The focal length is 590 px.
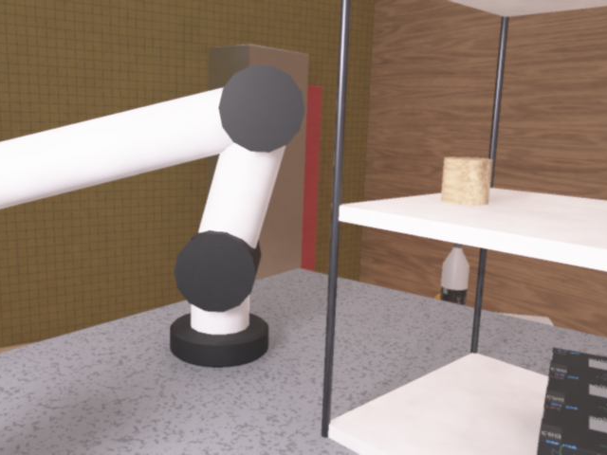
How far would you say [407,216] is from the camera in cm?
49.6

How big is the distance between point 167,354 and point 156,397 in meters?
0.12

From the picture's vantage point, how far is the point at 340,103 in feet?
1.73

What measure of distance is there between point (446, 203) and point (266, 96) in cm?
24.2

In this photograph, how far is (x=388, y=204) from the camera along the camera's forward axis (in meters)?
0.57

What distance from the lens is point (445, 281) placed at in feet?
6.78

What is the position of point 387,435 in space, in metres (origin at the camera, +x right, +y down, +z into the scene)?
(0.080, 0.199, 0.569)

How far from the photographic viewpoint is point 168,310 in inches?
37.11

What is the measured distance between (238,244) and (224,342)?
12.5cm

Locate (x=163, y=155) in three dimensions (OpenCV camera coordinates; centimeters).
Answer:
(-16.7, -8.6, 70.0)

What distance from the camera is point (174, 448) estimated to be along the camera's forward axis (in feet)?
1.81

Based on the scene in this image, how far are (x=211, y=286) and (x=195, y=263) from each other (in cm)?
3.5

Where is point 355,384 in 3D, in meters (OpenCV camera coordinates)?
(0.061, 0.187, 0.707)

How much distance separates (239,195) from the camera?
72.0 cm

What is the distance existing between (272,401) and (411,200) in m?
0.27

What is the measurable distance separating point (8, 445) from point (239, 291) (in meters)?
0.30

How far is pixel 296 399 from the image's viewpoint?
2.170 feet

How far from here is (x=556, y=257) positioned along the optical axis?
41.2 cm
